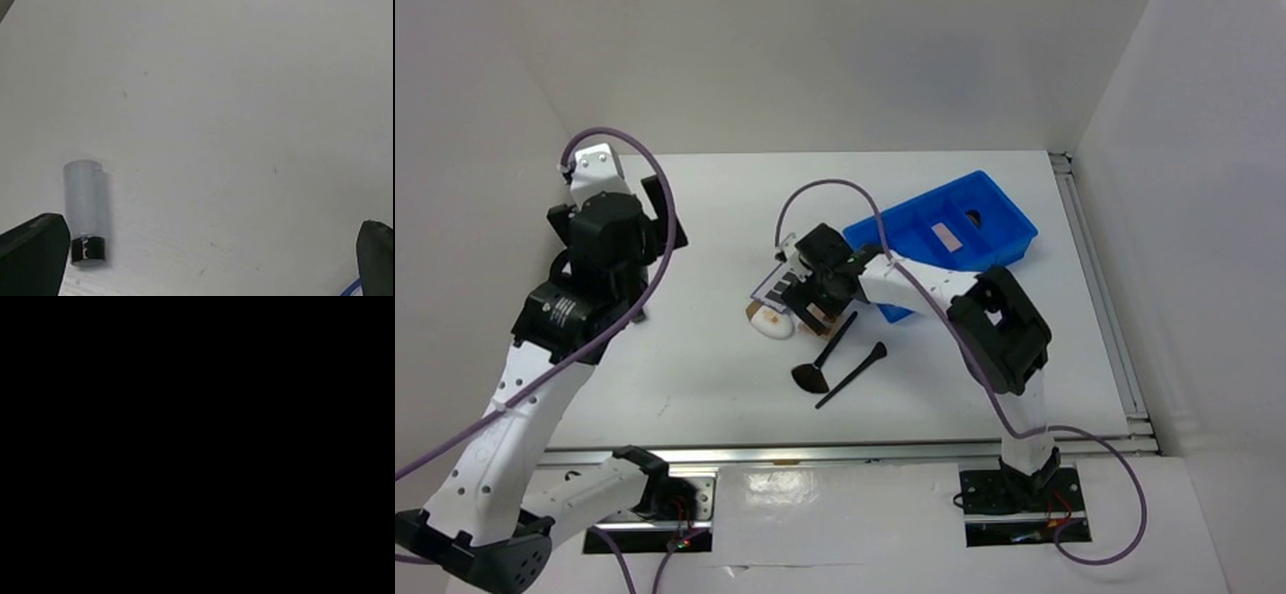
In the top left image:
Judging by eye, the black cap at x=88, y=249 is 463 millimeters from the camera.
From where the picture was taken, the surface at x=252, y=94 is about 557 millimeters away.
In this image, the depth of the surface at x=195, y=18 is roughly 594 millimeters.
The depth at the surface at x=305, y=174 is 522 millimeters.
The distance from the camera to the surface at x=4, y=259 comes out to 111 millimeters.
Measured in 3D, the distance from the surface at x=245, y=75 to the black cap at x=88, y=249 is 240 millimeters.
